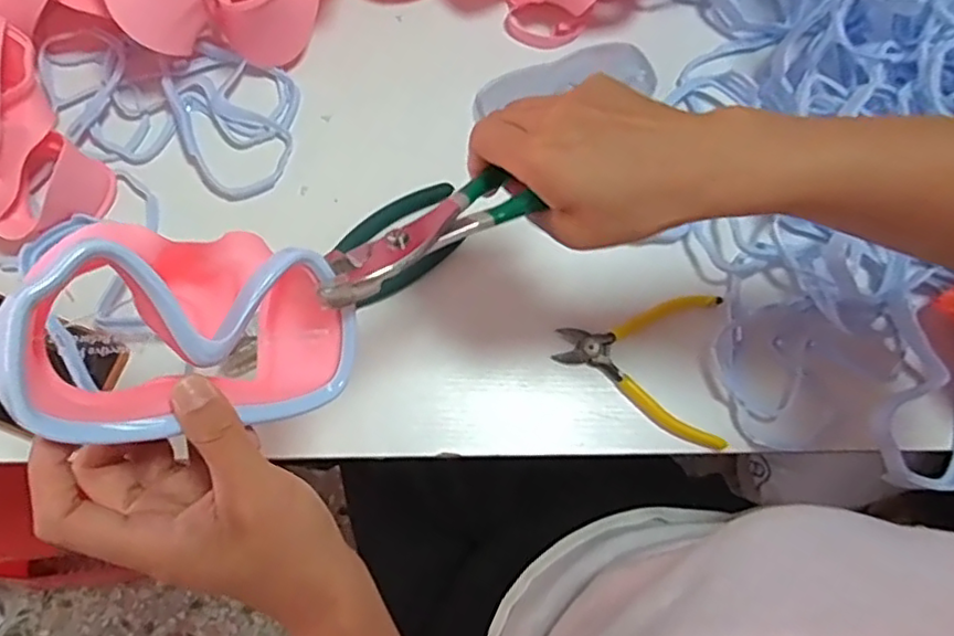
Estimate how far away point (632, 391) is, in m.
0.466
